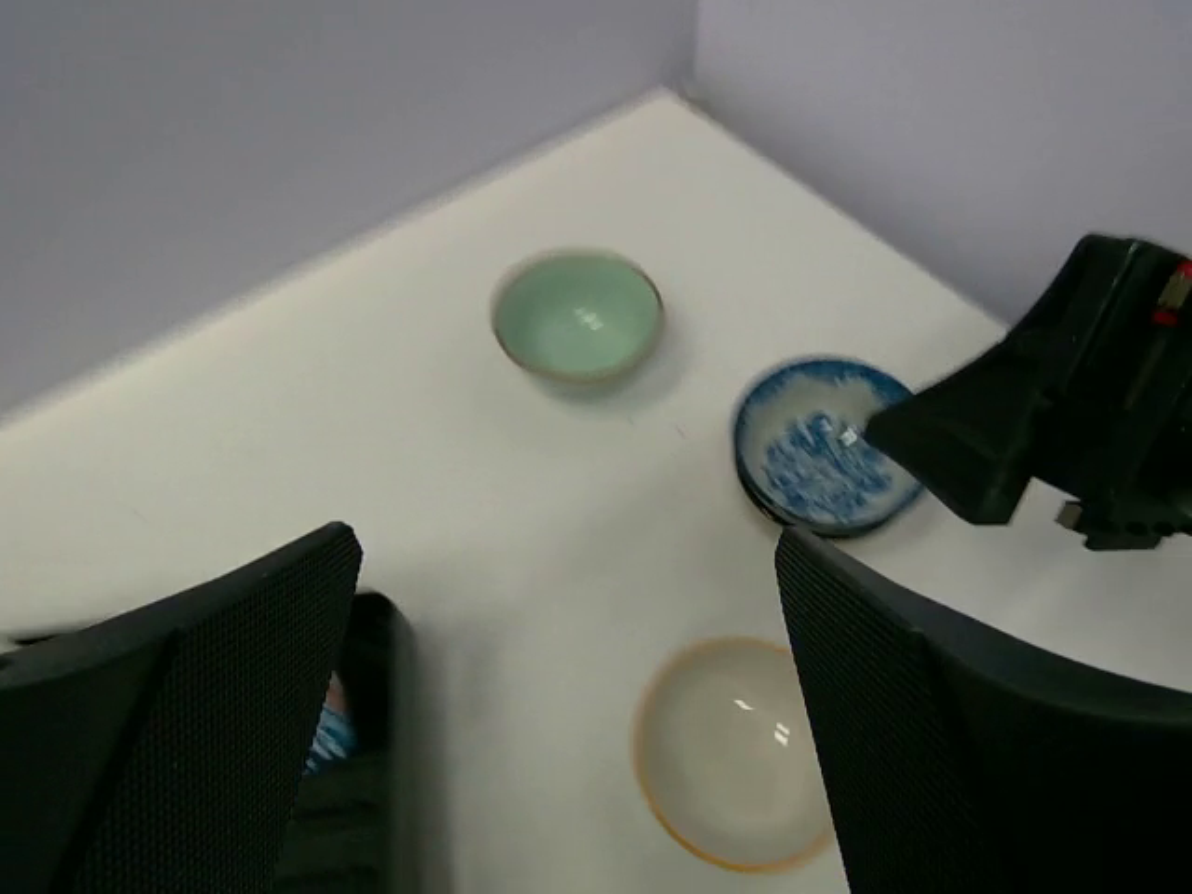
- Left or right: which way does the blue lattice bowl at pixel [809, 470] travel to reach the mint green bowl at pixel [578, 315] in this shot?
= left
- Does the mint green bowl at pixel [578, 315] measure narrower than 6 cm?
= No.
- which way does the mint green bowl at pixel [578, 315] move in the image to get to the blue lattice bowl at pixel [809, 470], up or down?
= down
